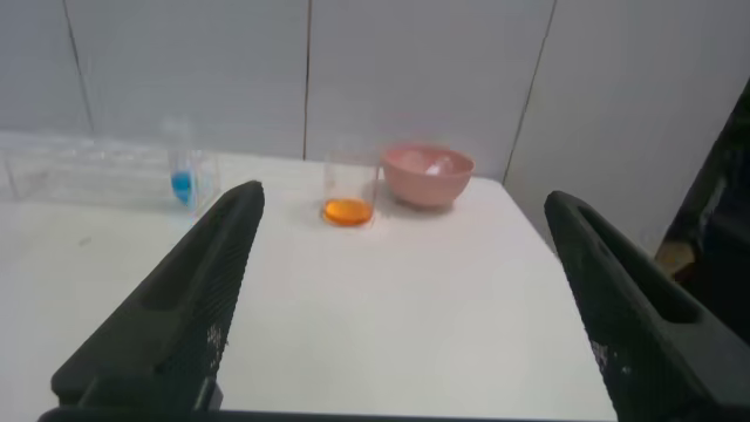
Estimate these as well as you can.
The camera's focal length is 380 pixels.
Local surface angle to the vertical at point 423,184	18°
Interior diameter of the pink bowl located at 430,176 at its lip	140 millimetres
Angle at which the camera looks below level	27°
